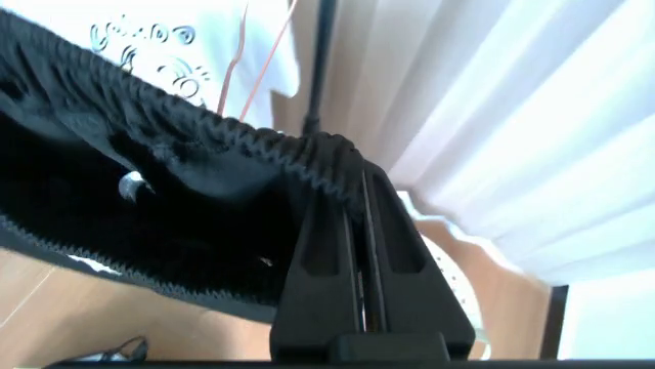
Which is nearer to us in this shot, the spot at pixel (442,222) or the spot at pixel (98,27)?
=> Looking at the spot at pixel (442,222) and the spot at pixel (98,27), the camera sits closer to the spot at pixel (98,27).
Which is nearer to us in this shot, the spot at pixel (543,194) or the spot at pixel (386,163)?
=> Looking at the spot at pixel (543,194) and the spot at pixel (386,163), the camera sits closer to the spot at pixel (543,194).
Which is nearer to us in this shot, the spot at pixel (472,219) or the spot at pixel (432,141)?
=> Looking at the spot at pixel (472,219) and the spot at pixel (432,141), the camera sits closer to the spot at pixel (432,141).
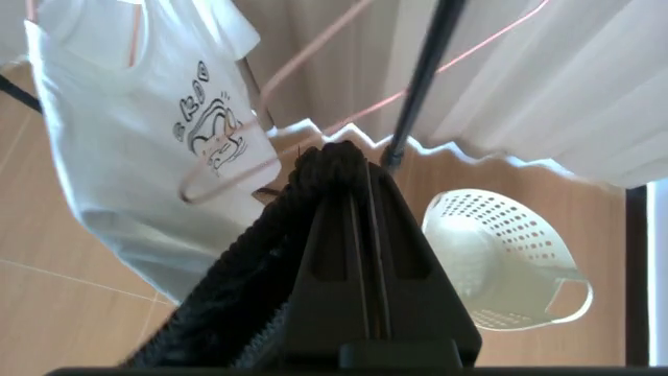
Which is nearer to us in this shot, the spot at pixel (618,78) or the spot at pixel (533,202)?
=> Looking at the spot at pixel (618,78) and the spot at pixel (533,202), the camera sits closer to the spot at pixel (618,78).
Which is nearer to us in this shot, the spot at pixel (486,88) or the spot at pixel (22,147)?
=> Looking at the spot at pixel (486,88) and the spot at pixel (22,147), the camera sits closer to the spot at pixel (486,88).
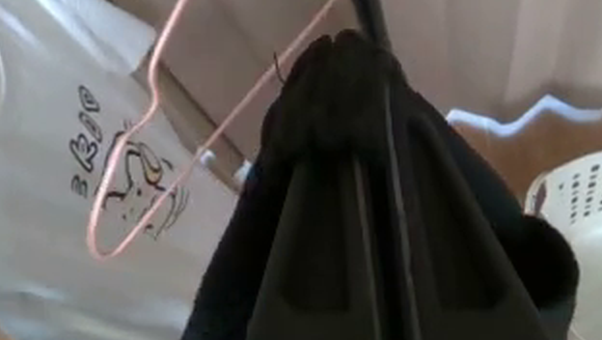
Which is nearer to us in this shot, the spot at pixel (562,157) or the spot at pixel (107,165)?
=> Looking at the spot at pixel (562,157) and the spot at pixel (107,165), the camera sits closer to the spot at pixel (107,165).
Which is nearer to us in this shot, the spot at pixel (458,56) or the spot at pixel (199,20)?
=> Looking at the spot at pixel (458,56) and the spot at pixel (199,20), the camera sits closer to the spot at pixel (199,20).
